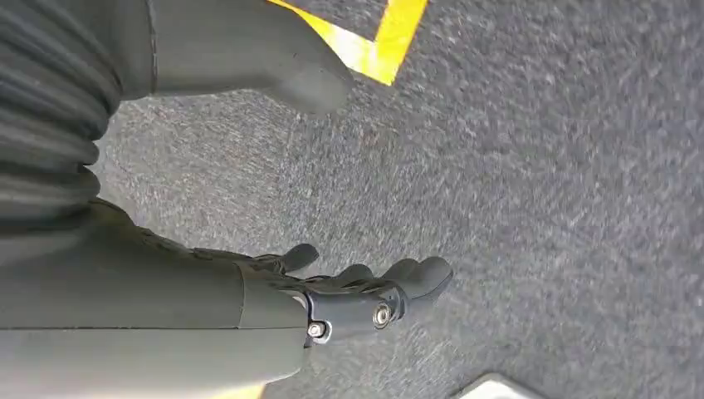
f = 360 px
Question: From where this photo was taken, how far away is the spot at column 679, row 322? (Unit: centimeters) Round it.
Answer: 72

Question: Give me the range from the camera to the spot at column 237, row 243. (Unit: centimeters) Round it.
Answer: 105

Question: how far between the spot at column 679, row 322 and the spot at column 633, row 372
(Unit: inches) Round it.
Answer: 7

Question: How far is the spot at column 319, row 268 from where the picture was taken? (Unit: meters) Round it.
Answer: 0.99

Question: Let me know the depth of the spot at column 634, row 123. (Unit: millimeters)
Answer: 564

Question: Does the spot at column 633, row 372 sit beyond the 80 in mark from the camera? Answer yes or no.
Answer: No.

